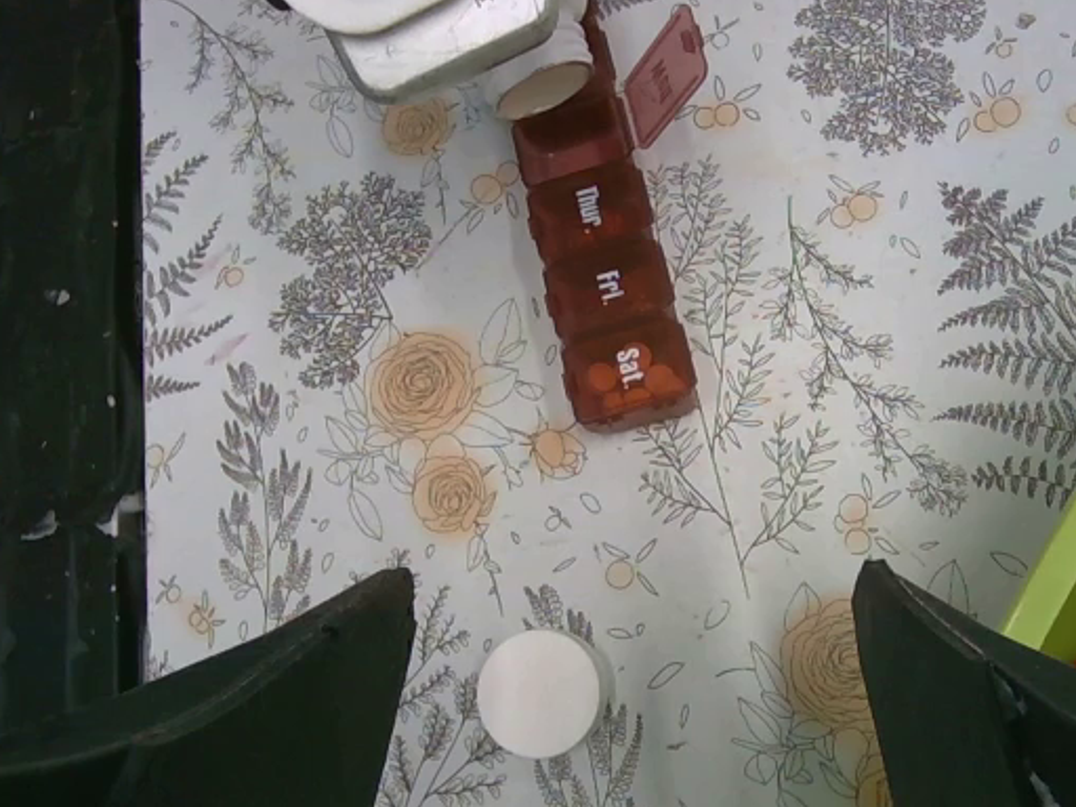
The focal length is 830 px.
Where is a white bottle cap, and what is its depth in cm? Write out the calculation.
Position in the image: (545, 684)
Opposite edges: (494, 738), (587, 646)
Size in pixels = sqrt((587 - 494)^2 + (738 - 646)^2) = 131 px
True size: about 3.9 cm
Depth = focal length * true size / size in pixels = 830 * 3.9 / 131 = 24.7 cm
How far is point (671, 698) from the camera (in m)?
0.256
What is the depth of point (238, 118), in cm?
32.5
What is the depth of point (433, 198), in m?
0.305
